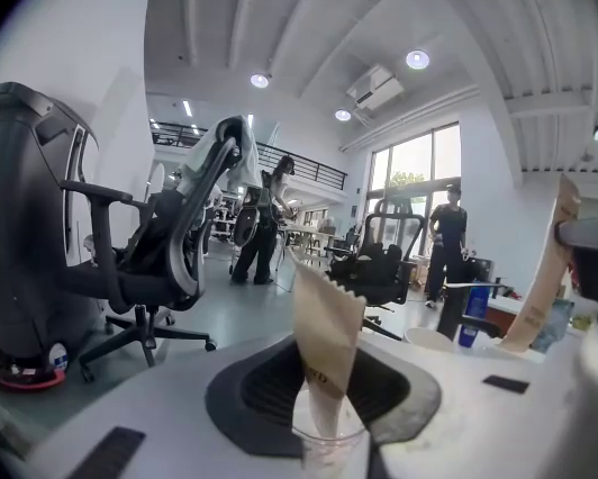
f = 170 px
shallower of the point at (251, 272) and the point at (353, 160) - the point at (251, 272)
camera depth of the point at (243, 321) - 1.18 m
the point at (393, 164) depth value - 4.78 m
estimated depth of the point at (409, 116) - 3.57 m
